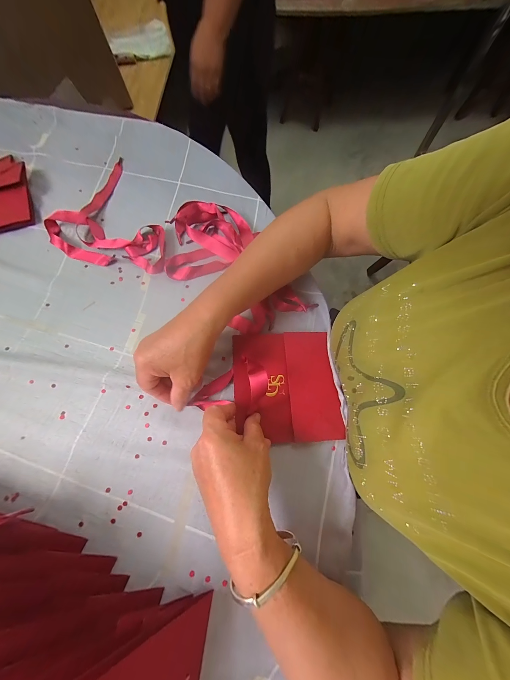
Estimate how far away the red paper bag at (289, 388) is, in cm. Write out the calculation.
Edges: (233, 393), (338, 394)
Physical span ≈ 13.4 cm
Span in the image = sqrt((338 - 233)^2 + (394 - 393)^2) = 105 px
Focal length ≈ 230 px
Depth = focal length * physical span / span in the image = 230 * 13.4 / 105 = 29.4 cm
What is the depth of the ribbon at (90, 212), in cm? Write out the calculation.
Edges: (95, 193), (159, 273)
Physical span ≈ 17.3 cm
Span in the image = sqrt((159 - 95)^2 + (273 - 193)^2) = 102 px
Depth = focal length * physical span / span in the image = 230 * 17.3 / 102 = 39.0 cm
